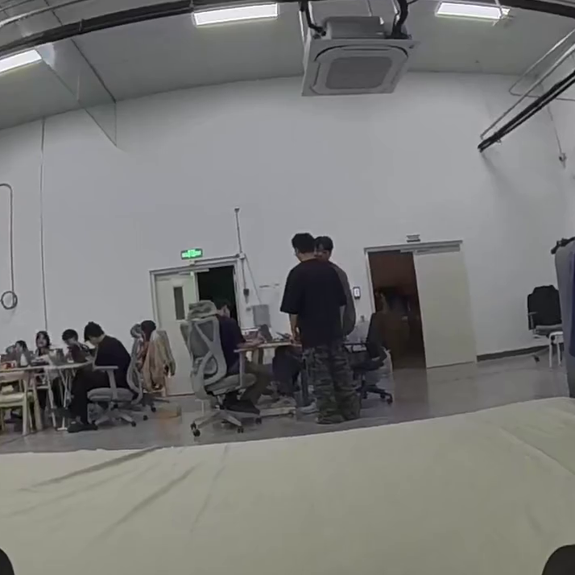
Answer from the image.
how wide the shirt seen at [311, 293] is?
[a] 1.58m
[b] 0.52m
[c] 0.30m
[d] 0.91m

b

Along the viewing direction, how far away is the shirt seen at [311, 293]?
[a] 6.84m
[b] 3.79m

b

